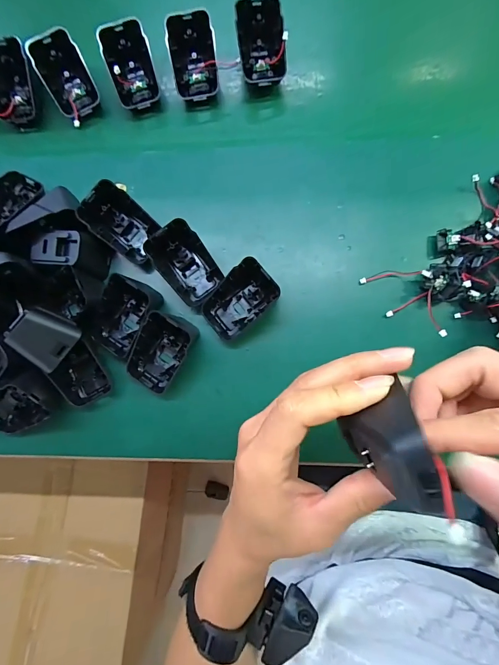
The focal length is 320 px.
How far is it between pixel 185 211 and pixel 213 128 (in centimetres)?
10.2

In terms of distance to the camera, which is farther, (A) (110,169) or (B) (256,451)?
(A) (110,169)

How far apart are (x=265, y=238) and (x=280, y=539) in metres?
0.243

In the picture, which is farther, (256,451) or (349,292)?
(349,292)

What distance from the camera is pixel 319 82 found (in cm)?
33.0

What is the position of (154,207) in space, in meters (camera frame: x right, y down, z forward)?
(-0.092, -0.122, 0.318)

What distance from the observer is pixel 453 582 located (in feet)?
0.948

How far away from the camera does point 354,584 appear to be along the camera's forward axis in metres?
0.307

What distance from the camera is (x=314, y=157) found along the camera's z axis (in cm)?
32.4

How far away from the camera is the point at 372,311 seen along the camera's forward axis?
292mm

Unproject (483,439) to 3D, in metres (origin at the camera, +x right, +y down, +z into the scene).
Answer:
(0.095, 0.044, 0.132)

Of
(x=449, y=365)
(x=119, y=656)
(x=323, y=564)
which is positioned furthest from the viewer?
(x=119, y=656)

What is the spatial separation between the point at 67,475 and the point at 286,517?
0.602 meters

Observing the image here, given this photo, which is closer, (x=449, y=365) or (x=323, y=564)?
(x=449, y=365)

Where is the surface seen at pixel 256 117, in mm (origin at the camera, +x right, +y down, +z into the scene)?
(7, -225, 343)

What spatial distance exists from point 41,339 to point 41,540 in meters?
0.580

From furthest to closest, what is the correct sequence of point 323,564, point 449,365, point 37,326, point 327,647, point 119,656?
1. point 119,656
2. point 323,564
3. point 327,647
4. point 37,326
5. point 449,365

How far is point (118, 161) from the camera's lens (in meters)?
0.332

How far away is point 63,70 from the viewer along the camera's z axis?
32.6 centimetres

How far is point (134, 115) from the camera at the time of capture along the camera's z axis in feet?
1.128

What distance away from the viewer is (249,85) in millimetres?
327

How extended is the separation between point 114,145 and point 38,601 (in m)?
0.777

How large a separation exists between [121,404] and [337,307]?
22.1 centimetres
